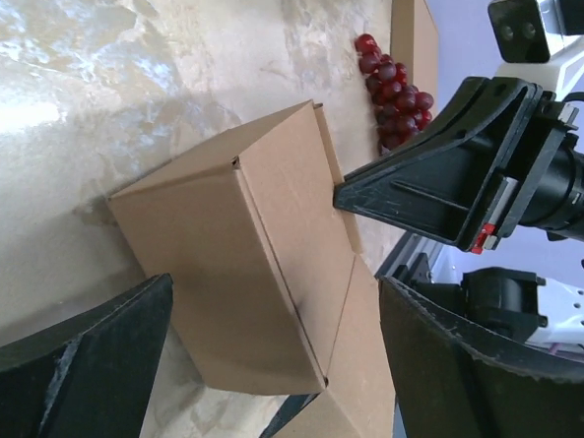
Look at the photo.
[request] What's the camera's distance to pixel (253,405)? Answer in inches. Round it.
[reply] 10 inches
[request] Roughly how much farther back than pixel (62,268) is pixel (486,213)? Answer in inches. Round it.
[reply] 2 inches
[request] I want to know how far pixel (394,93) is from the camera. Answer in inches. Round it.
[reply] 17 inches
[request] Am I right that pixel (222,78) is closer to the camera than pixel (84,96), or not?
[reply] No
